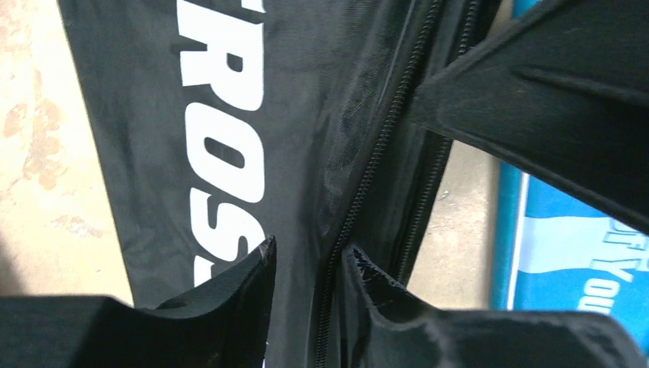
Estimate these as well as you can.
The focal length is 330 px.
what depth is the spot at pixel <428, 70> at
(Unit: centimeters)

14.6

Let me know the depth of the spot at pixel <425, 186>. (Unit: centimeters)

16.3

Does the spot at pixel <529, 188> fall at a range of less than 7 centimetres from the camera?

no

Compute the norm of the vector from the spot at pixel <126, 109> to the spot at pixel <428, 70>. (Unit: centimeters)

16.3

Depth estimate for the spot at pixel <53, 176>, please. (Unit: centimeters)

20.6

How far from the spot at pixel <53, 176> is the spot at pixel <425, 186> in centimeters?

22.7

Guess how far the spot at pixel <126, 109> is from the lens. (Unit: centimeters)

18.4

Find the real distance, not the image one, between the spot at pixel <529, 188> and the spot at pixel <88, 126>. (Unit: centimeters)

24.2

